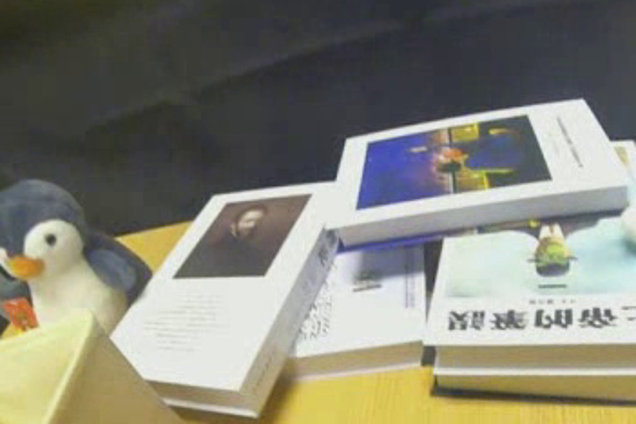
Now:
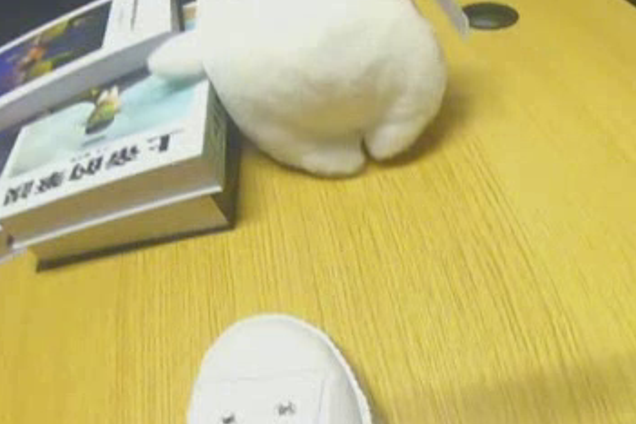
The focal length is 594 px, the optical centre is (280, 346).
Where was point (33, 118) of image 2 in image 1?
[459, 232]
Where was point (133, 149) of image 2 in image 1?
[607, 313]
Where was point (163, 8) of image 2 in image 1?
[608, 152]
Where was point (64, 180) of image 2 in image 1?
[526, 323]
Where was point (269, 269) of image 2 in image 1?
out of view
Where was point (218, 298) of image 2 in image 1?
out of view
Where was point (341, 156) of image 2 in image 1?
out of view
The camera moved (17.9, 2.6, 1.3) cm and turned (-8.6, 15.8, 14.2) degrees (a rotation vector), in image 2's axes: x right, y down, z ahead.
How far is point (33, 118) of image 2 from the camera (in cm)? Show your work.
Same point in image 1: (459, 232)
Lens distortion: too large to triangulate
Depth ≈ 41.7 cm
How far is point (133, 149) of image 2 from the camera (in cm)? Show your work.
Same point in image 1: (607, 313)
Lens distortion: too large to triangulate
Depth ≈ 33.9 cm
